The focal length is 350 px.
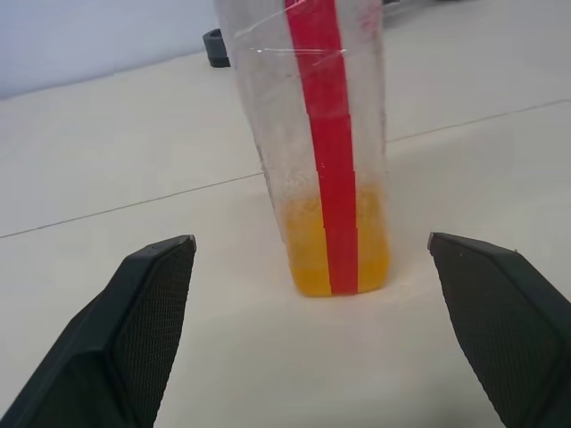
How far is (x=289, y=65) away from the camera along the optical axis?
0.102m

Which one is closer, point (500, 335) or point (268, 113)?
point (500, 335)

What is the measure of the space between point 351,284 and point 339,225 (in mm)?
31

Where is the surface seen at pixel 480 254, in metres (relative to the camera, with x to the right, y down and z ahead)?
(0.043, 0.008, 0.079)

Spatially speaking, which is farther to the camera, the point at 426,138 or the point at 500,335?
the point at 426,138

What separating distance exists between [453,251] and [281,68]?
0.229ft

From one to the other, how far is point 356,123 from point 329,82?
0.016m

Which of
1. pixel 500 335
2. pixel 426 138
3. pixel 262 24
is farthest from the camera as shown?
pixel 426 138

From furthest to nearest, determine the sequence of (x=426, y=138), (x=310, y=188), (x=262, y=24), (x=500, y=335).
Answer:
(x=426, y=138)
(x=310, y=188)
(x=262, y=24)
(x=500, y=335)

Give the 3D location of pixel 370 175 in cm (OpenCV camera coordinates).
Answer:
(2.9, -1.6, 12.5)

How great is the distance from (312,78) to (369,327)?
9.3 cm

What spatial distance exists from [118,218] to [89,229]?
0.019 metres

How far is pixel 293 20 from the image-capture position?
0.311 feet

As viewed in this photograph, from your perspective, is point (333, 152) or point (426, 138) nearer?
point (333, 152)

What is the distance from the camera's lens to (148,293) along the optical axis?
0.227 feet

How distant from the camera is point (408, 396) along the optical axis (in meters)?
0.105

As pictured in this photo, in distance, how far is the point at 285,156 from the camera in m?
0.120

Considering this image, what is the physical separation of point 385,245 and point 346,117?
60mm

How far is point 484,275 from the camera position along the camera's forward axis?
7.7cm

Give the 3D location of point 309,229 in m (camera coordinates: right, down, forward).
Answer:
(0.008, 0.004, 0.137)

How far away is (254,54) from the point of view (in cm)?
10.1

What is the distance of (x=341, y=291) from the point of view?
0.153m

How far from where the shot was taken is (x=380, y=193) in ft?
0.431
